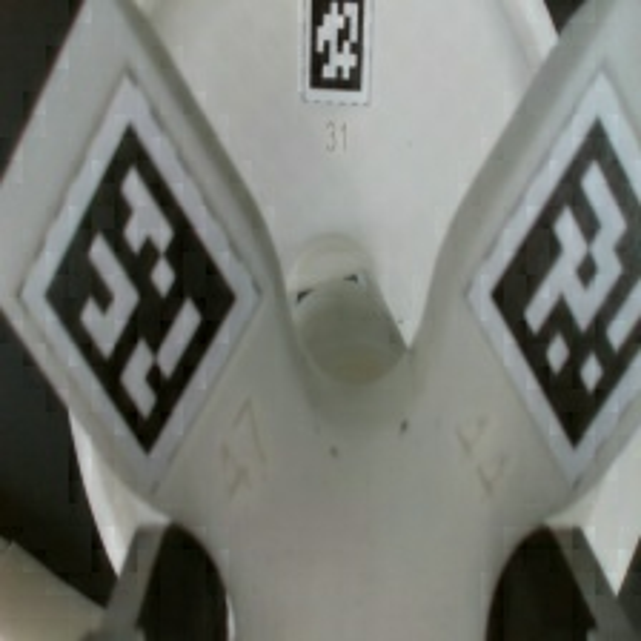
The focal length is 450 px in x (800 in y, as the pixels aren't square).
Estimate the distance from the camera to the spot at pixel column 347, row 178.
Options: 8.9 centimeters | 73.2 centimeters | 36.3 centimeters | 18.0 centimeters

18.0 centimeters

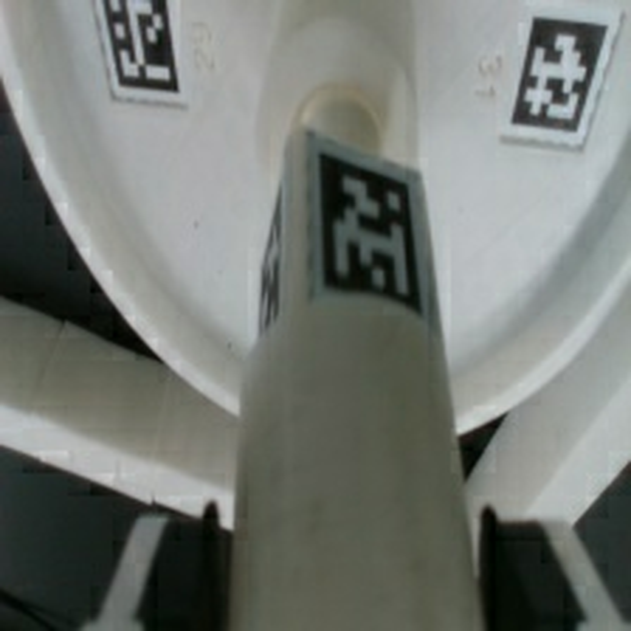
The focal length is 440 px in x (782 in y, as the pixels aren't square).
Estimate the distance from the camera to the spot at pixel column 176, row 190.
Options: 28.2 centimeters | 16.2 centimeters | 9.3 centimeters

16.2 centimeters

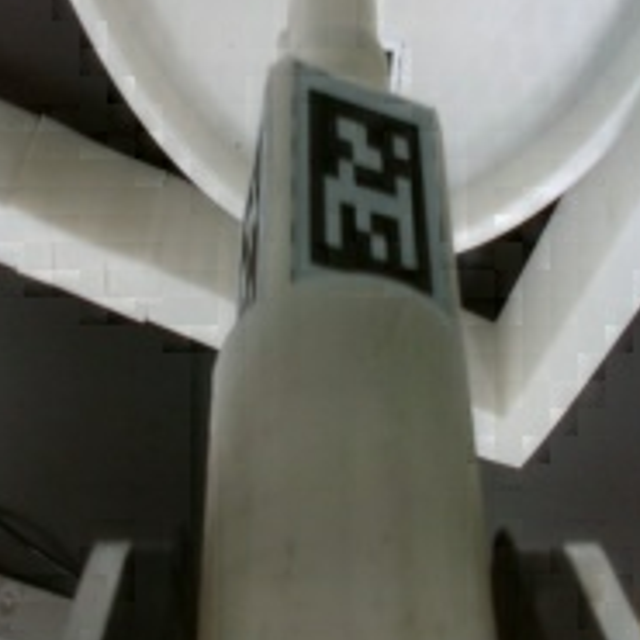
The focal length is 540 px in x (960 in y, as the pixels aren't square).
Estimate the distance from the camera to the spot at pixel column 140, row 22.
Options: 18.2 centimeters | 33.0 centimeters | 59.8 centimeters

18.2 centimeters

